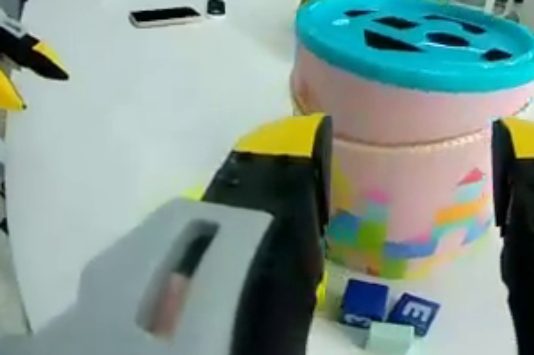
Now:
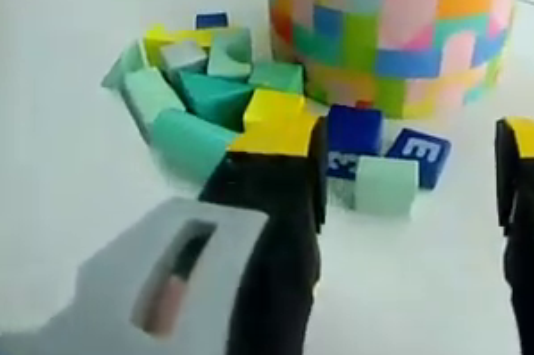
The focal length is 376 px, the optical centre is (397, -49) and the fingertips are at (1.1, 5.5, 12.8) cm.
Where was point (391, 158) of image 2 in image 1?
[394, 322]
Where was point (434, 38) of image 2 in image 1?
[432, 234]
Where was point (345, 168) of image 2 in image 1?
[358, 323]
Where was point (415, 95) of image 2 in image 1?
[414, 268]
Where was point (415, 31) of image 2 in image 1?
[416, 232]
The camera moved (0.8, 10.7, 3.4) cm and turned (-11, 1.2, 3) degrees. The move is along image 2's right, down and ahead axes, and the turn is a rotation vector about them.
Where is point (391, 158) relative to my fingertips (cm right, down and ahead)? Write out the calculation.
Same point in image 1: (394, 322)
Lens distortion: too large to triangulate
Depth by eye: about 17.1 cm
Right of the camera: about -0.3 cm
Down from the camera: about 10.5 cm
From the fingertips = (right, down, depth) - fingertips = (-0.3, 10.5, 17.1) - (1.1, 5.5, 12.8) = (-1.4, 5.0, 4.3) cm
Would closing now pinch that exact spot? no
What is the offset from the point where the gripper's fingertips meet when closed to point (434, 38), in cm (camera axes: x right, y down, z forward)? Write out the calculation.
Same point in image 1: (432, 234)
Lens distortion: too large to triangulate
Depth by eye: about 21.2 cm
Right of the camera = (x - centre x) * depth / focal length = (434 - 397) * 21.2 / 376 = 2.1 cm
Down from the camera = (y - centre y) * depth / focal length = (38 - (-49)) * 21.2 / 376 = 4.9 cm
From the fingertips = (right, down, depth) - fingertips = (2.1, 4.9, 21.2) - (1.1, 5.5, 12.8) = (1.0, -0.6, 8.4) cm
Would closing now pinch that exact spot? no
